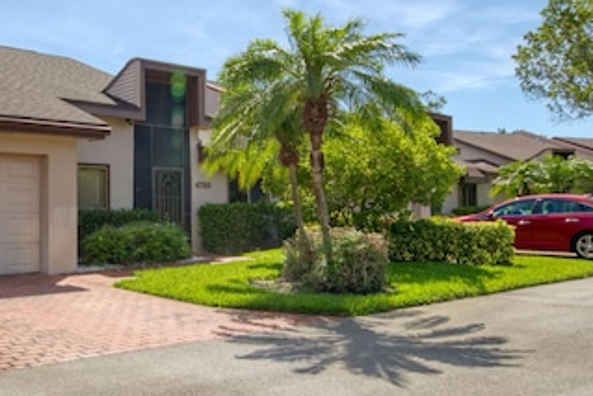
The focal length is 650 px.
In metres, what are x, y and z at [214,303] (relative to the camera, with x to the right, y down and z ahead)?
(-1.27, 1.60, 9.81)

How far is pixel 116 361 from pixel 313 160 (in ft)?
19.5

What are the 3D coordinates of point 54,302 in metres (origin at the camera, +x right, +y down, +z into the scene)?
(-3.75, 1.62, 9.62)

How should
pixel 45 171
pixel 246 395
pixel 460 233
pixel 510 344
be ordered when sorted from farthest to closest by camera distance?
pixel 460 233
pixel 45 171
pixel 510 344
pixel 246 395

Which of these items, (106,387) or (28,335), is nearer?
(106,387)

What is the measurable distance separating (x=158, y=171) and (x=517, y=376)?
1298 cm

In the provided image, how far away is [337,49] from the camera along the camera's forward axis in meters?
10.9

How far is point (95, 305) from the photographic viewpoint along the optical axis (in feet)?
30.9

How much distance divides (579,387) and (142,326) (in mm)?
4725

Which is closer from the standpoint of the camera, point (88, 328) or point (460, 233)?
point (88, 328)

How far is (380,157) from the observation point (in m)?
14.7

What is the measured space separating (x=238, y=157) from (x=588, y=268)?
785 cm

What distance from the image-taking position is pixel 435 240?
15.5 m

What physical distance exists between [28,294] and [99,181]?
6478 millimetres

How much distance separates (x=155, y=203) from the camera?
17515 mm

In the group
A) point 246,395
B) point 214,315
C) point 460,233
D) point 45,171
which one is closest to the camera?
point 246,395

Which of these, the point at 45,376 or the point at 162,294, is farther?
the point at 162,294

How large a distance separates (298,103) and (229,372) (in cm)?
623

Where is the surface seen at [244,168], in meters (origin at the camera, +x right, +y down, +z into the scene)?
(-1.08, -0.60, 12.97)

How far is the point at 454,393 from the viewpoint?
5606 millimetres

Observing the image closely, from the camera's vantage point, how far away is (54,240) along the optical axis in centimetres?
1272

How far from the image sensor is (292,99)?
1097cm

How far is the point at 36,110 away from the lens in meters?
12.3
